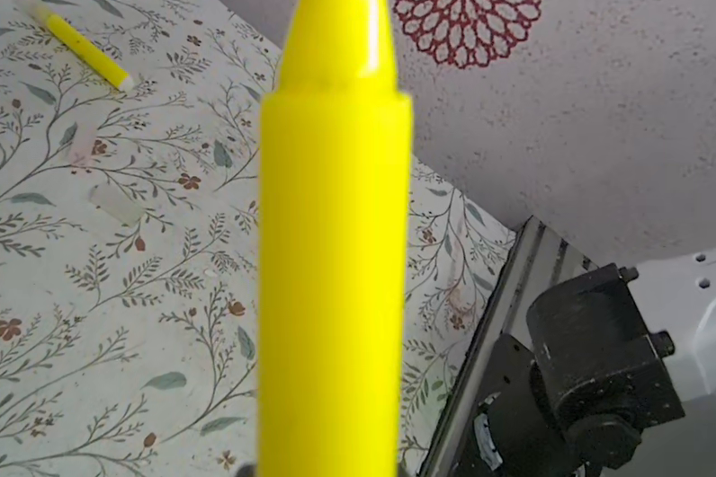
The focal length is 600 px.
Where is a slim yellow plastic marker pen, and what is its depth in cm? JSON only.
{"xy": [337, 114], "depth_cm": 5.4}
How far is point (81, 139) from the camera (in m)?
0.473
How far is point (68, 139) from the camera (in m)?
0.470
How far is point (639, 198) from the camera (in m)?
0.642
